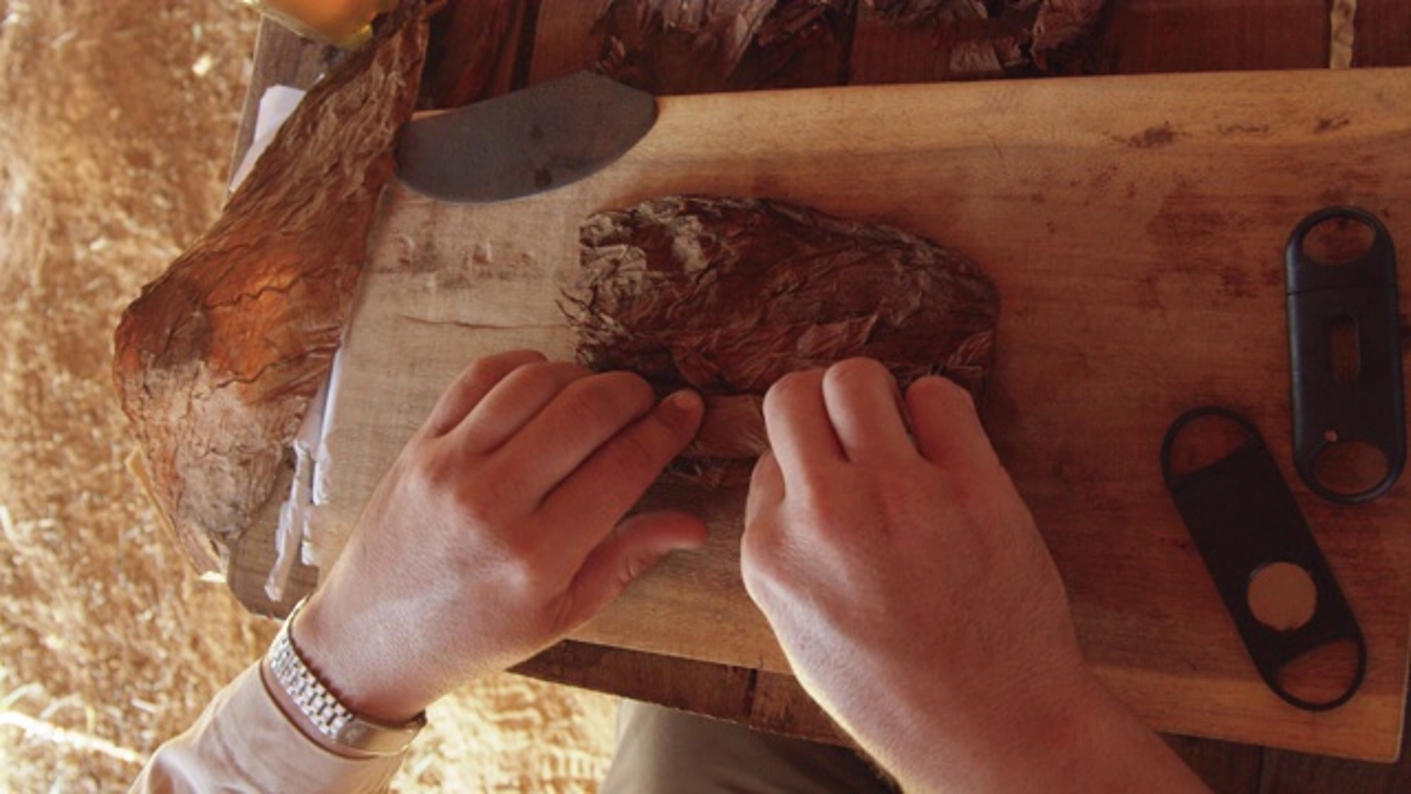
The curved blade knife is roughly 1.6 inches across.
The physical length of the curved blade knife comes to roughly 4.1 inches.
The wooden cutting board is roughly 8.1 inches across.
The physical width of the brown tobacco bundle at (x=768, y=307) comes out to 4.0 inches.
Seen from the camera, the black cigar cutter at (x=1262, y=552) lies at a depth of 20.0 inches.
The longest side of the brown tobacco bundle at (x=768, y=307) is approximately 6.1 inches.
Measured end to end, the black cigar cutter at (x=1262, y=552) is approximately 4.3 inches.
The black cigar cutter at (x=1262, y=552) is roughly 1.4 inches across.
